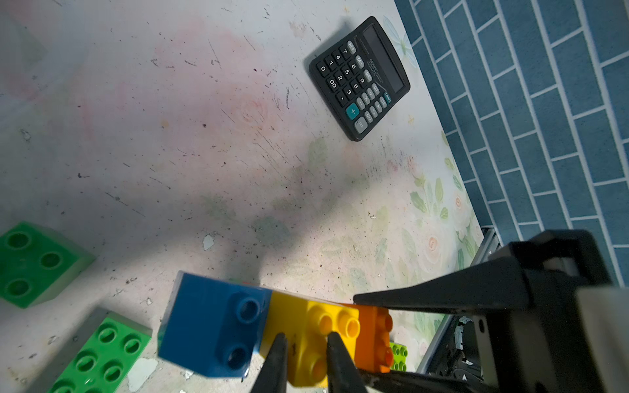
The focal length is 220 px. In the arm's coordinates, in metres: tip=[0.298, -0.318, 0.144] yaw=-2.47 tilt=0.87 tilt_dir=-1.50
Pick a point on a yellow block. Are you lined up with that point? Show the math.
Yellow block: pixel (304, 318)
Where the gripper would land if lowered vertically: (307, 335)
Error right in the image ≈ -0.006 m
Error up in the image ≈ 0.009 m
Image right, in the arm's axes = (cos(yaw), sin(yaw)) = (cos(-2.47), sin(-2.47)) = (-0.783, -0.622)
Image up, in the arm's axes = (-sin(yaw), cos(yaw)) = (0.622, -0.783)
Move = error right · image right + error up · image up = -0.006 · (-0.783, -0.622) + 0.009 · (0.622, -0.783) = (0.010, -0.003) m
Goal = tip + move = (0.298, -0.318) + (0.010, -0.003) = (0.308, -0.321) m
Distance to move = √(0.010² + (-0.003)²) = 0.010 m
Lined up (within 0.02 m)? 0.010 < 0.02, so yes
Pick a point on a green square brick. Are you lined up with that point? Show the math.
Green square brick: pixel (95, 373)
Where the gripper would land if lowered vertically: (307, 335)
Error right in the image ≈ -0.084 m
Error up in the image ≈ -0.033 m
Image right, in the arm's axes = (cos(yaw), sin(yaw)) = (cos(-2.47), sin(-2.47)) = (-0.783, -0.622)
Image up, in the arm's axes = (-sin(yaw), cos(yaw)) = (0.622, -0.783)
Move = error right · image right + error up · image up = -0.084 · (-0.783, -0.622) + (-0.033) · (0.622, -0.783) = (0.045, 0.078) m
Goal = tip + move = (0.298, -0.318) + (0.045, 0.078) = (0.343, -0.240) m
Distance to move = √(0.045² + 0.078²) = 0.090 m
Lined up (within 0.02 m)? 0.090 ≥ 0.02, so no
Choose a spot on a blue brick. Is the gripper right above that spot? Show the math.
Blue brick: pixel (213, 325)
Where the gripper would land if lowered vertically: (307, 335)
Error right in the image ≈ -0.036 m
Error up in the image ≈ 0.007 m
Image right, in the arm's axes = (cos(yaw), sin(yaw)) = (cos(-2.47), sin(-2.47)) = (-0.783, -0.622)
Image up, in the arm's axes = (-sin(yaw), cos(yaw)) = (0.622, -0.783)
Move = error right · image right + error up · image up = -0.036 · (-0.783, -0.622) + 0.007 · (0.622, -0.783) = (0.033, 0.017) m
Goal = tip + move = (0.298, -0.318) + (0.033, 0.017) = (0.331, -0.301) m
Distance to move = √(0.033² + 0.017²) = 0.037 m
Lined up (within 0.02 m)? 0.037 ≥ 0.02, so no
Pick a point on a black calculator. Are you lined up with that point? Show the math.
Black calculator: pixel (357, 72)
Where the gripper would land if lowered vertically: (307, 335)
Error right in the image ≈ 0.154 m
Error up in the image ≈ 0.279 m
Image right, in the arm's axes = (cos(yaw), sin(yaw)) = (cos(-2.47), sin(-2.47)) = (-0.783, -0.622)
Image up, in the arm's axes = (-sin(yaw), cos(yaw)) = (0.622, -0.783)
Move = error right · image right + error up · image up = 0.154 · (-0.783, -0.622) + 0.279 · (0.622, -0.783) = (0.053, -0.314) m
Goal = tip + move = (0.298, -0.318) + (0.053, -0.314) = (0.351, -0.632) m
Distance to move = √(0.053² + (-0.314)²) = 0.318 m
Lined up (within 0.02 m)? 0.318 ≥ 0.02, so no
